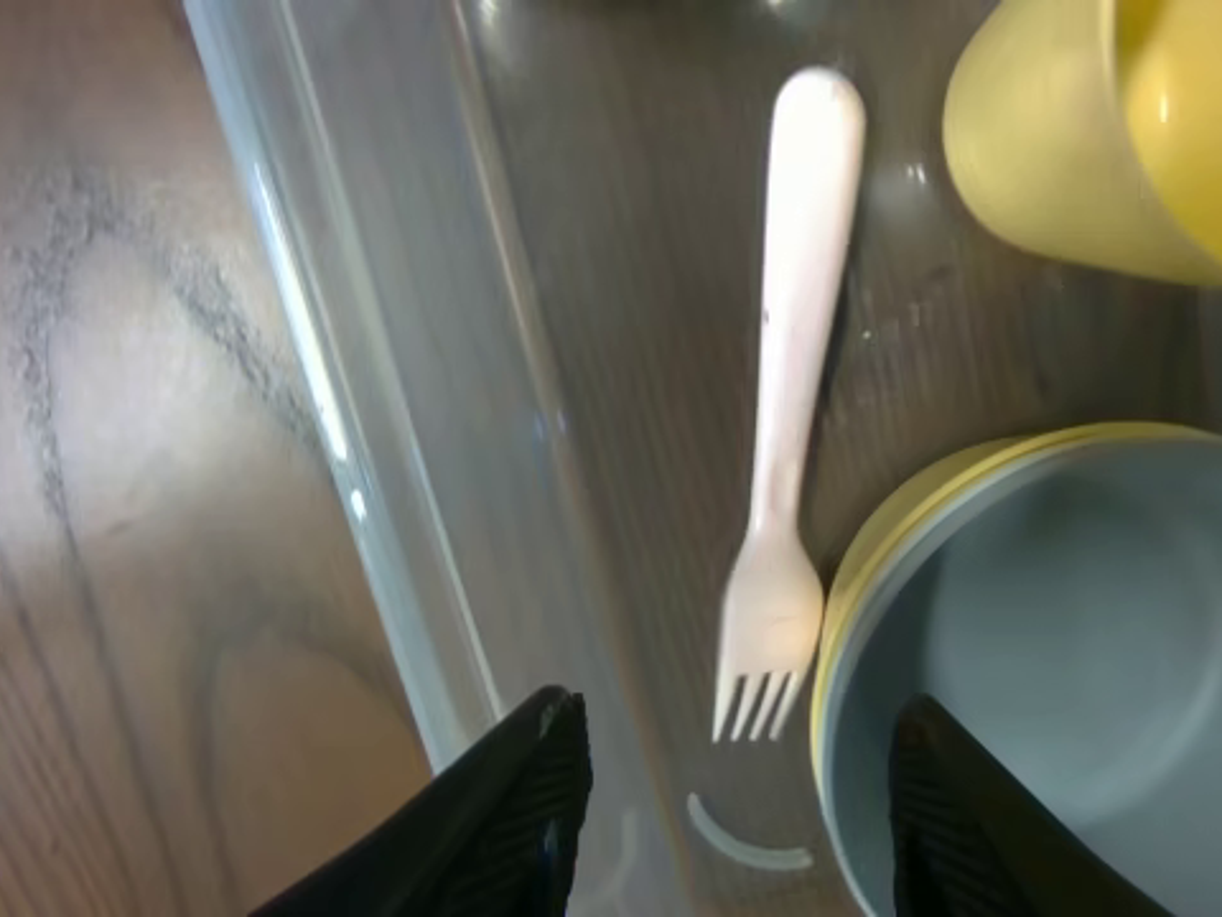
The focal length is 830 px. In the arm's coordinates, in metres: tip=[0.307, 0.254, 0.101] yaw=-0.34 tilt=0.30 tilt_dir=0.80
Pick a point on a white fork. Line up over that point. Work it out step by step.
White fork: pixel (818, 128)
Where the gripper would land: (671, 525)
Offset right in the picture: about 0.031 m
Offset up in the picture: about 0.092 m
Picture right, in the arm's axes = (cos(yaw), sin(yaw)) = (cos(-0.34), sin(-0.34)) = (0.943, -0.333)
Picture up, in the arm's axes = (-sin(yaw), cos(yaw)) = (0.333, 0.943)
Move = offset right * picture right + offset up * picture up = 0.031 * (0.943, -0.333) + 0.092 * (0.333, 0.943) = (0.060, 0.076) m
Target = tip + move = (0.307, 0.254) + (0.060, 0.076) = (0.367, 0.330) m
Length of the move = sqrt(0.060^2 + 0.076^2) = 0.097 m
Lined up to begin with (within 0.02 m)? 0.097 >= 0.02, so no
